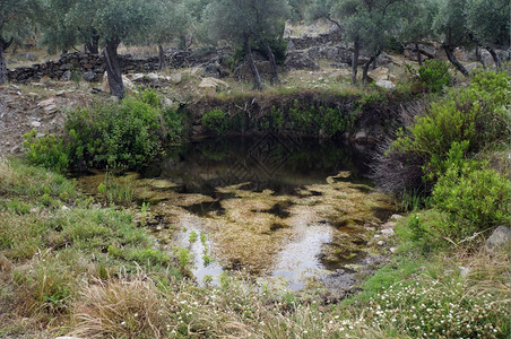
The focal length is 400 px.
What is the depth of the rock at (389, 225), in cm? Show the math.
Edge pixels: (381, 225), (396, 224)
Real size ≈ 35.5 cm
Size in the image = √((396 − 381)² + (225 − 224)²) = 15 px
Depth = focal length × real size ÷ size in the image = 400 × 35.5 ÷ 15 = 946.7 cm
